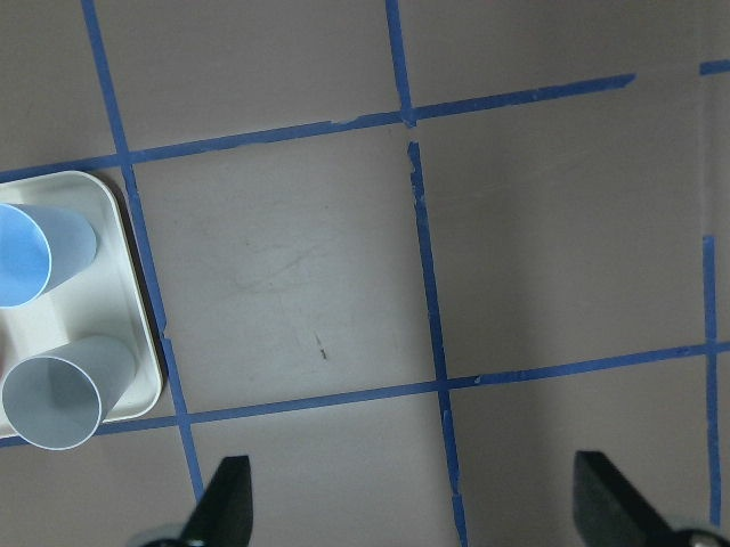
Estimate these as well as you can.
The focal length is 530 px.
Which one is deeper in the image, the point at <298, 78> or the point at <330, 474>?
Answer:
The point at <330, 474> sits farther back.
Estimate the camera's range to the point at <413, 150>.
Answer:
The point at <413, 150> sits about 0.440 metres away.
If you measured straight from the point at <330, 474> to the point at <413, 150> with a ruler, what would you get?
Answer:
It's about 0.307 metres.
What is the depth value of the point at <499, 137>?
Answer:
It's about 0.437 metres away.
In the actual world, the point at <325, 288> is how far from the point at <499, 137>?
Answer:
~0.194 metres
